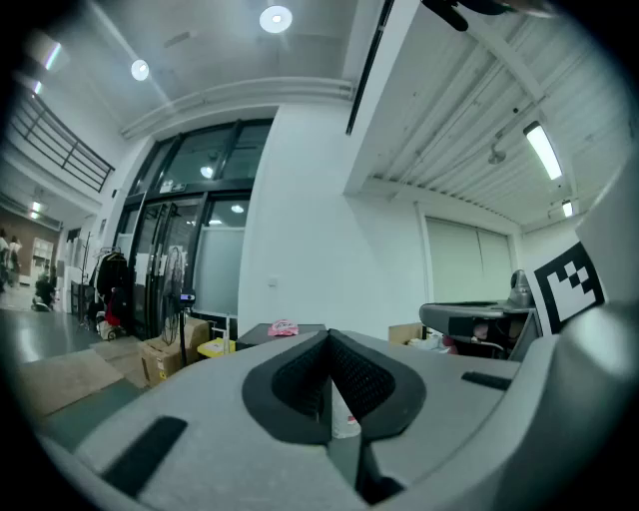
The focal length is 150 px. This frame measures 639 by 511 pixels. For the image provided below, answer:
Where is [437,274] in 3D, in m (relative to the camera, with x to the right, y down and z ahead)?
(1.798, 0.296, 2.046)

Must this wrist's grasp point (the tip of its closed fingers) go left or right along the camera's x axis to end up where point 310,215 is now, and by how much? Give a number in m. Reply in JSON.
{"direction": "left", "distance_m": 0.172}

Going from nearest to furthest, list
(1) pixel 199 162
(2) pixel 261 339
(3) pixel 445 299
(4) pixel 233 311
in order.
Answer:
1. (2) pixel 261 339
2. (4) pixel 233 311
3. (3) pixel 445 299
4. (1) pixel 199 162

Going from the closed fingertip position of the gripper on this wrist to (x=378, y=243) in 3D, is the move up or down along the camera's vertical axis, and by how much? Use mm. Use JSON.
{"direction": "up", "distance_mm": 219}

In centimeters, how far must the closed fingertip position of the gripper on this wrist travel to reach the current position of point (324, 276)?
156.9

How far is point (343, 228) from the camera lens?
180.5cm

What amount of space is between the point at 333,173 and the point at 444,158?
1.492 metres

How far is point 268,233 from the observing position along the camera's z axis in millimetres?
1686

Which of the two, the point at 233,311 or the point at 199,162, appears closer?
the point at 233,311

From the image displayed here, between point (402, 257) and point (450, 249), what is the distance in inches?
48.84

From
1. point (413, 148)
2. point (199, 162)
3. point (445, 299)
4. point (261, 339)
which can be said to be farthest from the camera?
point (199, 162)

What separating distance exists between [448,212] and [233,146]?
4.200 meters

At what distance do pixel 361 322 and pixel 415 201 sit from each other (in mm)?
1916

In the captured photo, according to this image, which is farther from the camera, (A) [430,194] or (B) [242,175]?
(B) [242,175]

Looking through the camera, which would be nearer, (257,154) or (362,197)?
(362,197)

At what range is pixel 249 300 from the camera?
1521 mm

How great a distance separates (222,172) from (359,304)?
3.061 m

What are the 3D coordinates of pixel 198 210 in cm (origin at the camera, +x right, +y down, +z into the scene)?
(-194.2, -71.7, 189.5)

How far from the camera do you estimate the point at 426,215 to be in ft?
7.295

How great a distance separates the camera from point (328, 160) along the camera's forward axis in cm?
198.7

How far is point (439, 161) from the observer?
4.792 ft

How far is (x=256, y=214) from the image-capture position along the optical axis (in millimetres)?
1711

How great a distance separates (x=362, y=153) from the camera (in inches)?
48.43

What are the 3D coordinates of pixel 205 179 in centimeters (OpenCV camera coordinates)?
(-211.0, -137.8, 211.6)

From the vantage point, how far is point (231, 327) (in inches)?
70.35

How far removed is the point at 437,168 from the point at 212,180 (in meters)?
3.394

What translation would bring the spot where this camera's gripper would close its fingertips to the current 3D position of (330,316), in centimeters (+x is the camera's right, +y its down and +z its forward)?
(7.3, 61.5, 148.3)
